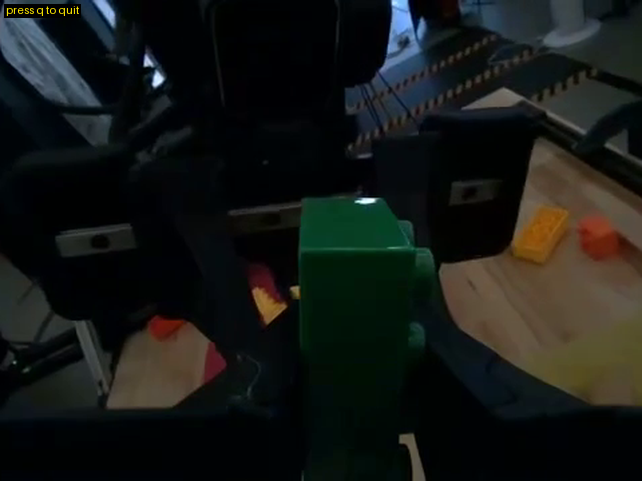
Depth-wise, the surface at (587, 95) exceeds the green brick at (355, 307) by 1975mm.
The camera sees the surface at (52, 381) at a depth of 721mm.
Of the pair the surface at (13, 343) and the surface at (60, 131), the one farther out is the surface at (60, 131).
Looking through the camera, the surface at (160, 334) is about 662mm away.
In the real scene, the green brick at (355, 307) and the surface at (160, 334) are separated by 652mm, point to point.
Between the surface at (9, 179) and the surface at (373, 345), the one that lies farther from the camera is the surface at (9, 179).
